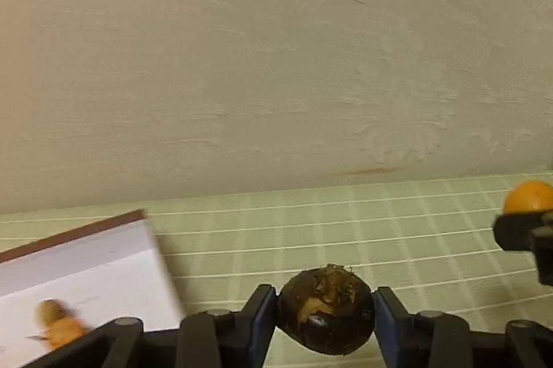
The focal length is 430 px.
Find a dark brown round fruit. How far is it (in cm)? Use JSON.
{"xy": [325, 308], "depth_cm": 13.9}
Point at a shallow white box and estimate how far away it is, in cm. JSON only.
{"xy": [104, 270], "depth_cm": 36.1}
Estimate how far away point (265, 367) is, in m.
0.269
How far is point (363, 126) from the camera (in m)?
0.486
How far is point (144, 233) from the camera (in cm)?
37.8
